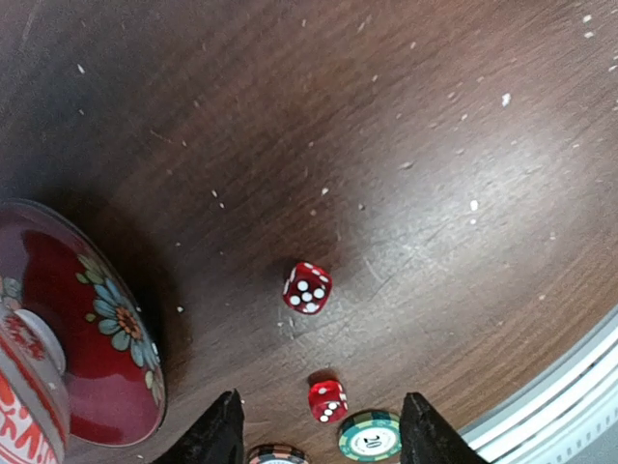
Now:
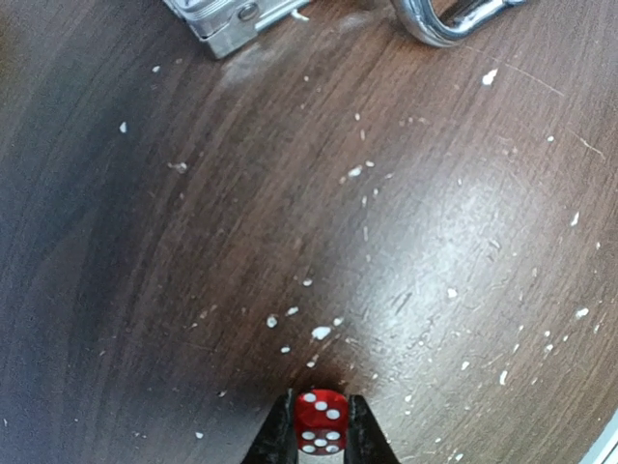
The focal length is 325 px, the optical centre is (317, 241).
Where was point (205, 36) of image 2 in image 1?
out of view
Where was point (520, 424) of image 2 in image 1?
out of view
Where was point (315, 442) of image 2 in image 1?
moved
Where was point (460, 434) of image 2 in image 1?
out of view
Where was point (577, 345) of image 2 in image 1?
out of view
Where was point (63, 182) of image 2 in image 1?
out of view
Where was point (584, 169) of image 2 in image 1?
out of view
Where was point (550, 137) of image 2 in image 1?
out of view
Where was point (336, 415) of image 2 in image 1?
moved
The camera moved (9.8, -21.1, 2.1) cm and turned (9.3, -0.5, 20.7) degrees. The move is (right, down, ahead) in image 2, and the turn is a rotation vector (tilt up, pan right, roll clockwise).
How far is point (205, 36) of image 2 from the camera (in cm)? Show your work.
Match in image 1: out of view, so can't triangulate
Estimated depth ~ 7.2 cm
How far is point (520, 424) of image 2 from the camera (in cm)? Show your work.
Match in image 1: out of view, so can't triangulate
Estimated depth ~ 10.9 cm
